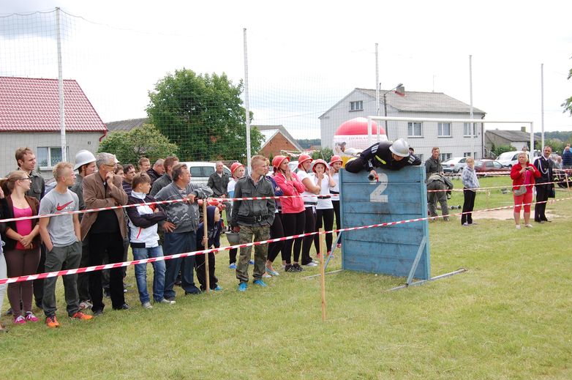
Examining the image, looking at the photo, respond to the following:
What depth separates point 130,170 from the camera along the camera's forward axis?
837 cm

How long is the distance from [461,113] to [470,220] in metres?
19.6

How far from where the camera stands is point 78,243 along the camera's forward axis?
20.5ft

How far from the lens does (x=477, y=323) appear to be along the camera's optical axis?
5558mm

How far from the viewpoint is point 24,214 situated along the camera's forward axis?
6.13 metres

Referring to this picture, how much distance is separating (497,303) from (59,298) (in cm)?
564

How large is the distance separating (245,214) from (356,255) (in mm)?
1914

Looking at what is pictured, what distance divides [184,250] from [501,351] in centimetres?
397

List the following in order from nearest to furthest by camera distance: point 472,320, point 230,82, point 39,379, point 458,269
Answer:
point 39,379 → point 472,320 → point 458,269 → point 230,82

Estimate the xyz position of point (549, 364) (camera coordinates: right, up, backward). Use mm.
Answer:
(2185, -1443, -4554)

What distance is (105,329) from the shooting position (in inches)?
229

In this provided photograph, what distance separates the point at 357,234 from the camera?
27.0 ft

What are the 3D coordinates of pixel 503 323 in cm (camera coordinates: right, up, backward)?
(219, -134, -553)

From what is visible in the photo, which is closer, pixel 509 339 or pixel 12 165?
pixel 509 339

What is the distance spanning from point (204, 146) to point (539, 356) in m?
14.4

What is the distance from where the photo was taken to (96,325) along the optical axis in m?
5.99

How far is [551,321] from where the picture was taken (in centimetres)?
560

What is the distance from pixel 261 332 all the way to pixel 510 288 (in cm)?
332

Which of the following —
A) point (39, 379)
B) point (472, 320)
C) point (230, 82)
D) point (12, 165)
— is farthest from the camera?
point (230, 82)

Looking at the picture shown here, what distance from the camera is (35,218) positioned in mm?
6168

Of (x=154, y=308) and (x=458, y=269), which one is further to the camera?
(x=458, y=269)

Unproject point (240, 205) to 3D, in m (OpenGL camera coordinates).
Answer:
(-0.62, -0.21, -7.49)

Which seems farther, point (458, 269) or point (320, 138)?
point (320, 138)
